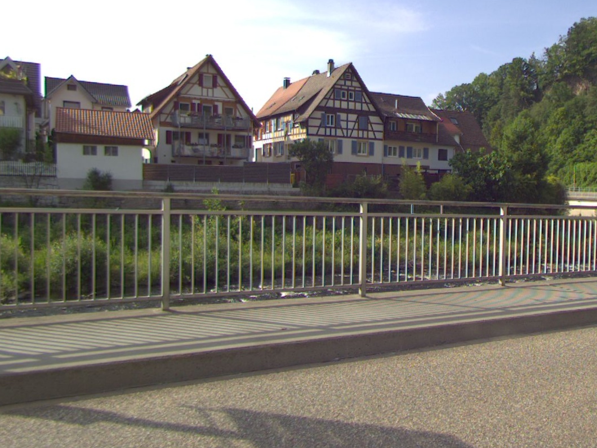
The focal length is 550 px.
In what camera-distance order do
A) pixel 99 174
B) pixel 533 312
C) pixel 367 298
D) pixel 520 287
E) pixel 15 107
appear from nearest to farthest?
pixel 533 312, pixel 367 298, pixel 520 287, pixel 99 174, pixel 15 107

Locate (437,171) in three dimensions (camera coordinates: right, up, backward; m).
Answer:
(14.80, 5.32, -57.23)

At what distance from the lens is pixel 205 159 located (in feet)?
182

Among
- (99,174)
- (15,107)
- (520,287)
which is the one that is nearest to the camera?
(520,287)

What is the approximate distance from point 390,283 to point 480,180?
169 feet

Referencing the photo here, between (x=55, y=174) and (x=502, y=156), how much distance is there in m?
42.3

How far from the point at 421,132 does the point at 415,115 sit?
221 centimetres

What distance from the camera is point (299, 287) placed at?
677cm

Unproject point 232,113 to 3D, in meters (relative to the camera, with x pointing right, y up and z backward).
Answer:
(-6.06, 10.01, -53.18)

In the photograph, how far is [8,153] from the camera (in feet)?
149

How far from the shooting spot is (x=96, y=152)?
46.8 meters

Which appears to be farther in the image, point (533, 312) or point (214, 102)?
point (214, 102)

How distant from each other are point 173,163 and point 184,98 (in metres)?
8.32

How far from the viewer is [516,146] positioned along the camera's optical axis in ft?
195

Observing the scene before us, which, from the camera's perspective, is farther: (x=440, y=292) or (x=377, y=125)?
(x=377, y=125)

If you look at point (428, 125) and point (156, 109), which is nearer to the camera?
point (156, 109)

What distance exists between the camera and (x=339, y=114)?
186 feet

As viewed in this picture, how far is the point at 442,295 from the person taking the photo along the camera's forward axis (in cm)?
716

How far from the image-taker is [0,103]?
48308 mm

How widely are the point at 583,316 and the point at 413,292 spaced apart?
2.19 meters

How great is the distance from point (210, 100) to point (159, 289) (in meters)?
50.5

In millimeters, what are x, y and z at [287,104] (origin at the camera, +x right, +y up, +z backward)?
(-1039, 11893, -57734)

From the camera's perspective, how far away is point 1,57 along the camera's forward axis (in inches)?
2129
